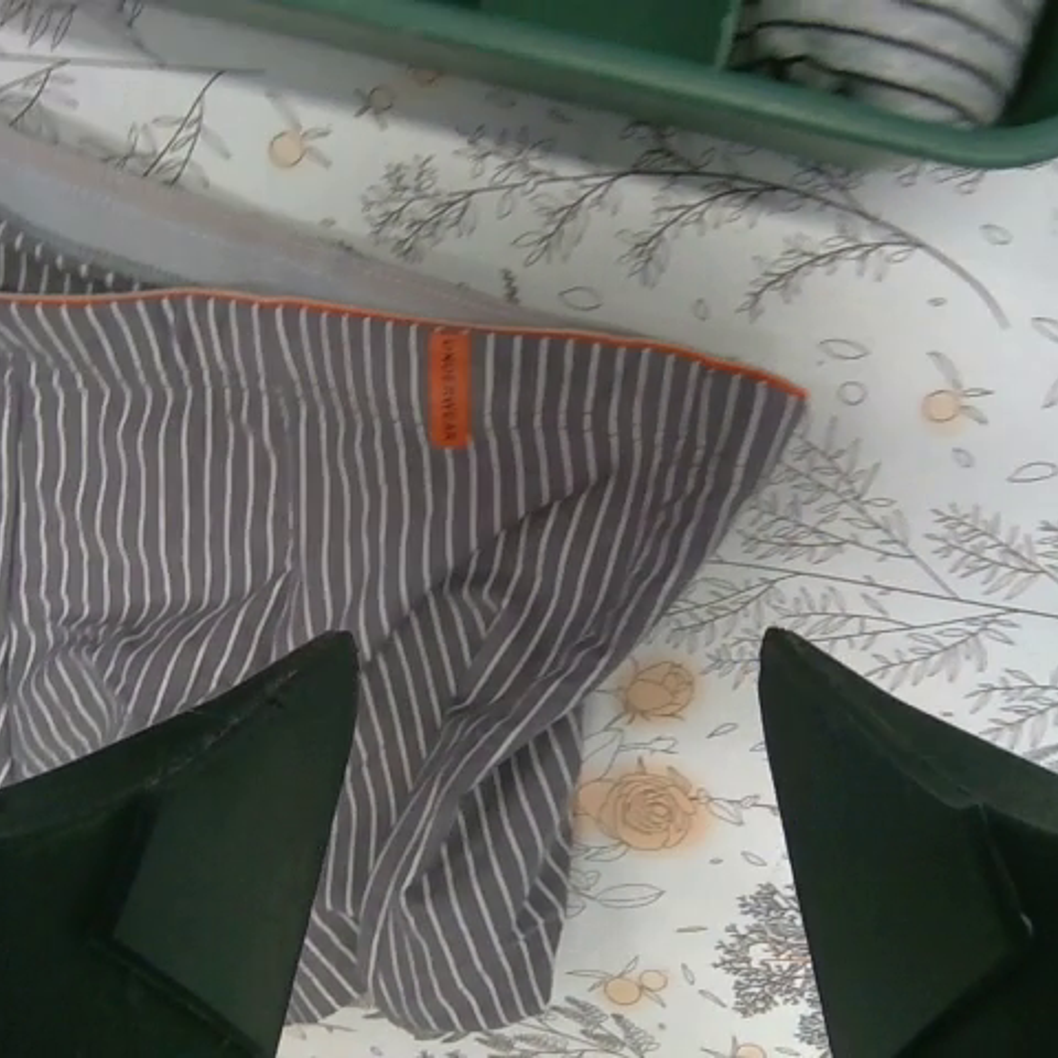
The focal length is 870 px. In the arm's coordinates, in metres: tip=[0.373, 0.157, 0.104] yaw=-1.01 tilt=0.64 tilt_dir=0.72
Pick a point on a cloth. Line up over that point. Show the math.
Cloth: pixel (933, 60)
Spot straight below the gripper: (594, 545)
Gap right in the picture ≈ 0.059 m
Gap up in the picture ≈ 0.096 m
Picture right, in the arm's axes = (cos(yaw), sin(yaw)) = (cos(-1.01), sin(-1.01)) = (0.532, -0.847)
Picture up, in the arm's axes = (-sin(yaw), cos(yaw)) = (0.847, 0.532)
Move = gap right × picture right + gap up × picture up = 0.059 × (0.532, -0.847) + 0.096 × (0.847, 0.532) = (0.113, 0.001) m
New position = tip + move = (0.373, 0.157) + (0.113, 0.001) = (0.486, 0.158) m
Distance to move = √(0.113² + 0.001²) = 0.113 m
Lined up before moving (within 0.02 m)? 0.113 ≥ 0.02, so no
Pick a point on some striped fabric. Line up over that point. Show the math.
Striped fabric: pixel (135, 486)
Spot straight below the gripper: (594, 545)
Gap right in the picture ≈ -0.132 m
Gap up in the picture ≈ 0.010 m
Picture right, in the arm's axes = (cos(yaw), sin(yaw)) = (cos(-1.01), sin(-1.01)) = (0.532, -0.847)
Picture up, in the arm's axes = (-sin(yaw), cos(yaw)) = (0.847, 0.532)
Move = gap right × picture right + gap up × picture up = -0.132 × (0.532, -0.847) + 0.010 × (0.847, 0.532) = (-0.062, 0.117) m
New position = tip + move = (0.373, 0.157) + (-0.062, 0.117) = (0.311, 0.274) m
Distance to move = √((-0.062)² + 0.117²) = 0.132 m
Lined up before moving (within 0.02 m)? 0.132 ≥ 0.02, so no
